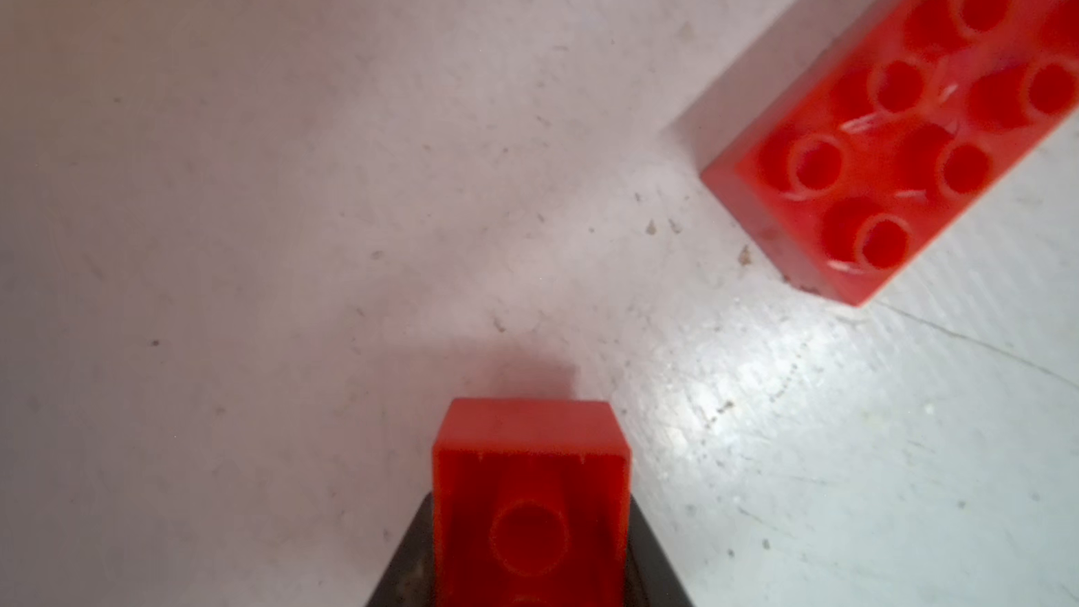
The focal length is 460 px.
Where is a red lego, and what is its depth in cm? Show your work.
Pixel: (531, 463)
Endpoints: (434, 539), (626, 539)
Size in the image = 626 - 434 = 192 px
Actual size ≈ 3.1 cm
Depth = focal length · actual size / size in the image = 460 · 3.1 / 192 = 7.4 cm
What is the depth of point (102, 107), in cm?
10.1
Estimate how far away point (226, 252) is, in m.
0.10
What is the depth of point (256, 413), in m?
0.11
